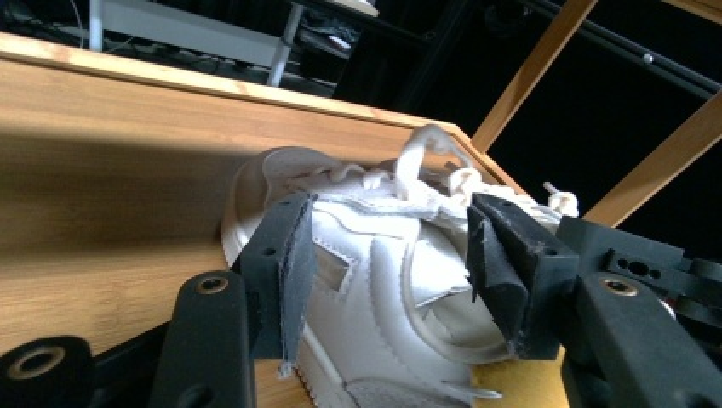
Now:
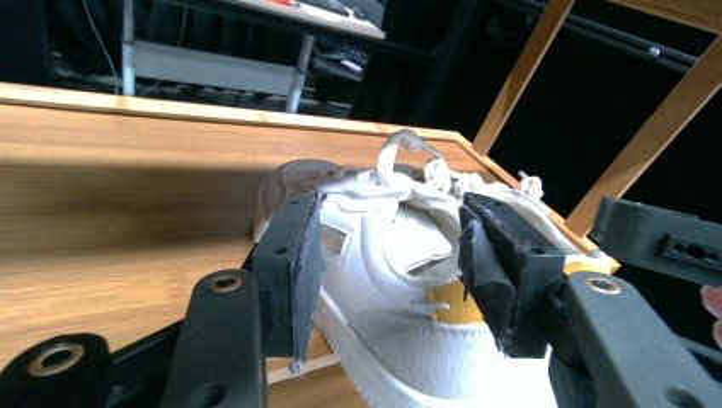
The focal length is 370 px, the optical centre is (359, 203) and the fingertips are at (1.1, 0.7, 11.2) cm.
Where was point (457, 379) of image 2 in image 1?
out of view
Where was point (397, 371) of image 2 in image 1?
out of view
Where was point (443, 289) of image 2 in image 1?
[492, 369]
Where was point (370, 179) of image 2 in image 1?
[381, 187]
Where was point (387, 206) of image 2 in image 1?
[406, 230]
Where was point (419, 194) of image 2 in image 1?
[446, 214]
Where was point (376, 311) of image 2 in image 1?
[386, 381]
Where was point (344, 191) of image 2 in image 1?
[347, 200]
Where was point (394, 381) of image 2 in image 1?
out of view
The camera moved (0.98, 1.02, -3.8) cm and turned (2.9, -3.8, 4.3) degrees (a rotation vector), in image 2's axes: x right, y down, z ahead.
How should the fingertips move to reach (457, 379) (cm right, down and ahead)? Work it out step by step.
Match in image 1: out of view, so can't triangulate
Depth ≈ 9.9 cm
Right of the camera = (x − centre x) × depth ÷ focal length = (457 − 359) × 9.9 ÷ 370 = 2.6 cm
Down from the camera = (y − centre y) × depth ÷ focal length = (379 − 203) × 9.9 ÷ 370 = 4.7 cm
From the fingertips = (right, down, depth) − fingertips = (2.6, 4.7, 9.9) − (1.1, 0.7, 11.2) = (1.5, 4.0, -1.3) cm
Would the fingertips close on that exact spot? no
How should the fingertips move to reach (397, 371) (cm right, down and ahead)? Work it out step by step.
Match in image 1: out of view, so can't triangulate
Depth ≈ 9.5 cm
Right of the camera = (x − centre x) × depth ÷ focal length = (397 − 359) × 9.5 ÷ 370 = 1.0 cm
Down from the camera = (y − centre y) × depth ÷ focal length = (371 − 203) × 9.5 ÷ 370 = 4.3 cm
From the fingertips = (right, down, depth) − fingertips = (1.0, 4.3, 9.5) − (1.1, 0.7, 11.2) = (-0.1, 3.6, -1.7) cm
Would the fingertips close on that exact spot? no
